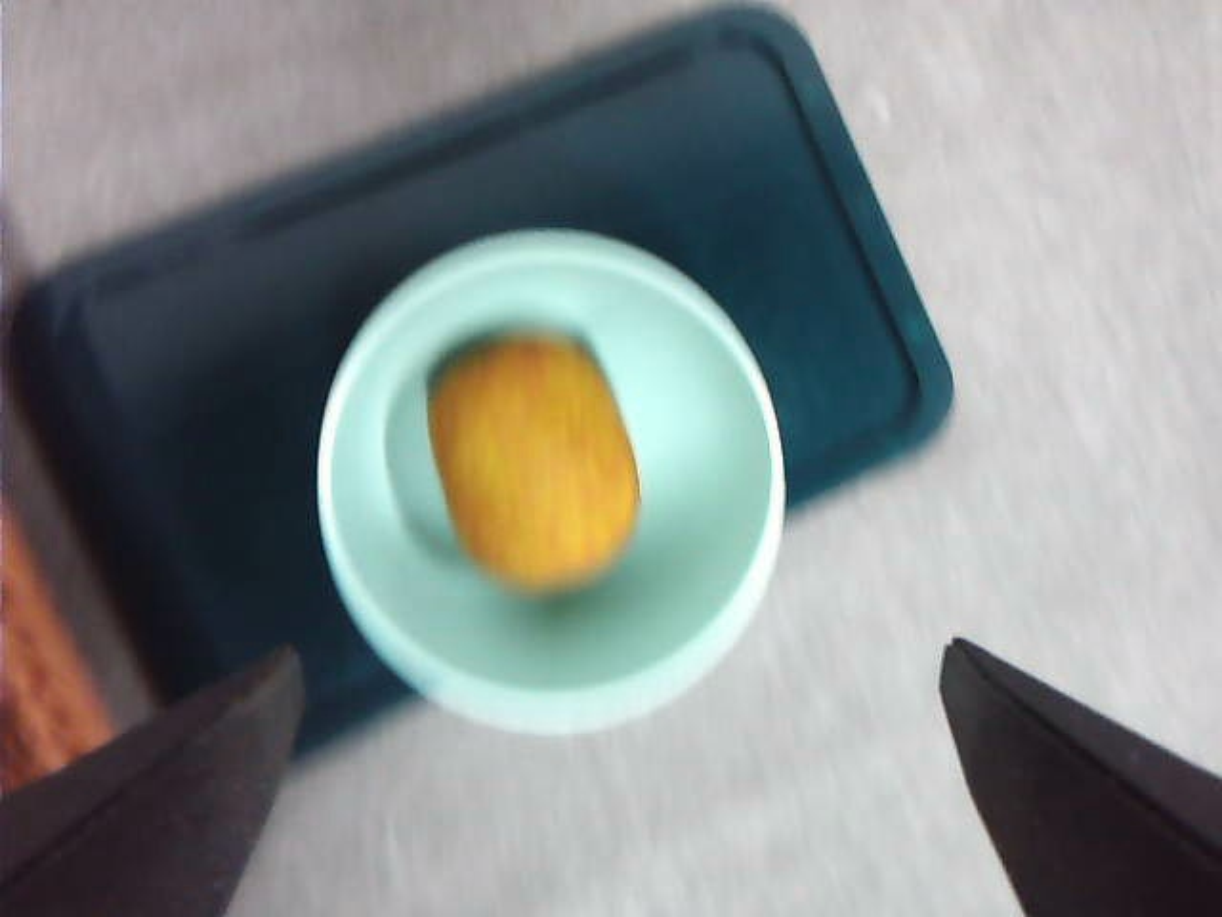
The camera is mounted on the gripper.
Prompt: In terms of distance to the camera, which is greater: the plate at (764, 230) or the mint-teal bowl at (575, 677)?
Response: the plate

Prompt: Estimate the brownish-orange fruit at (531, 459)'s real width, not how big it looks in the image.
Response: 5.6 cm

